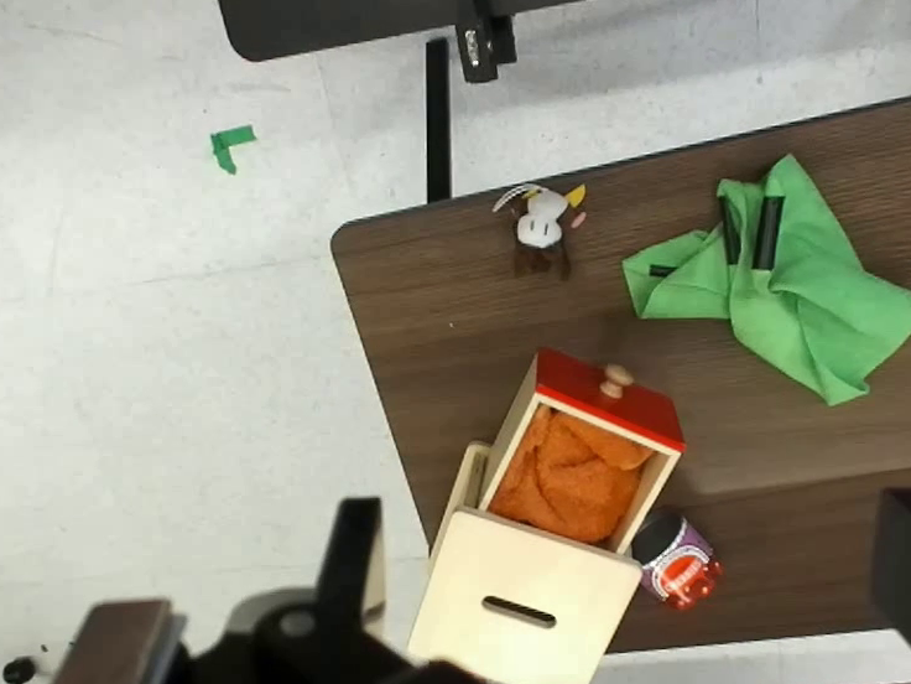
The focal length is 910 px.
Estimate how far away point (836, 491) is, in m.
0.739
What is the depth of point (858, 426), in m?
0.709
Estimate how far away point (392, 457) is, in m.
1.663
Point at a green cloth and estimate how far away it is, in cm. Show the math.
Position in the image: (822, 319)
Opposite edges: (710, 230), (856, 397)
Size in the image = √((856 - 710)² + (397 - 230)²) = 222 px
Physical size ≈ 16.5 cm
Depth = focal length · physical size / size in the image = 910 · 16.5 / 222 = 67.6 cm
